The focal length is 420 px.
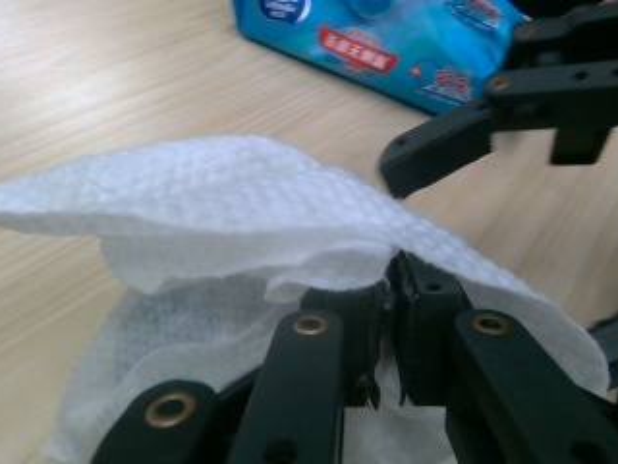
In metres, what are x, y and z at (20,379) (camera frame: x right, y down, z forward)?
(-0.103, 0.053, 0.156)

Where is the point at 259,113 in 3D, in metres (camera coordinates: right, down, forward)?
(-0.030, -0.074, 0.263)

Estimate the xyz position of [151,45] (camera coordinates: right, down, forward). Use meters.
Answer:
(-0.107, -0.127, 0.293)

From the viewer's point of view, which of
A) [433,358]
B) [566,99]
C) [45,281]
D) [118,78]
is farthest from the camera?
[118,78]

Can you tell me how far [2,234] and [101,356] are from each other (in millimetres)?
85

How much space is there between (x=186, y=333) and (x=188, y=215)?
51 mm

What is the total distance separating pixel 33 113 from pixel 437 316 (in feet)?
0.833

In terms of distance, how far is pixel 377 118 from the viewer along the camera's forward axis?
0.901 feet

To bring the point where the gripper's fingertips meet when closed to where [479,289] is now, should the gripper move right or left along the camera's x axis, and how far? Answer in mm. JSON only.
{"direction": "right", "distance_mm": 17}

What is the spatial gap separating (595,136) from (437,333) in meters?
0.118

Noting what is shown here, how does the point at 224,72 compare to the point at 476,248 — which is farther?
the point at 224,72

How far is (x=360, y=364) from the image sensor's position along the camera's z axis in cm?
7.6

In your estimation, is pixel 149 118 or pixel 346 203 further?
pixel 149 118

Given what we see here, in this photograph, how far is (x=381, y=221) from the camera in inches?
3.46

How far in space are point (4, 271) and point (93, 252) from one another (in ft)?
0.109

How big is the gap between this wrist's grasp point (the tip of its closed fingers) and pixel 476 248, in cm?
12.7

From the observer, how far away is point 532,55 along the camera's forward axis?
0.138 m

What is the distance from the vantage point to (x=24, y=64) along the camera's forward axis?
26.3 centimetres

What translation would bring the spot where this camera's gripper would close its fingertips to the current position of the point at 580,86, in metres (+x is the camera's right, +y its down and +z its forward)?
(0.065, -0.051, 0.008)

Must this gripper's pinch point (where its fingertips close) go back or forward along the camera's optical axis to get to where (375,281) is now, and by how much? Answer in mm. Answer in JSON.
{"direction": "back", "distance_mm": 31}

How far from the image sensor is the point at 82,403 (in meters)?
0.142

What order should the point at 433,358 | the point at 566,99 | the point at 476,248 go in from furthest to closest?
the point at 476,248
the point at 566,99
the point at 433,358

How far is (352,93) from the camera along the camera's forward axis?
28.8 cm

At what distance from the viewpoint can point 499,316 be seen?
0.067 metres

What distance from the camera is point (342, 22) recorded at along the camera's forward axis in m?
0.276
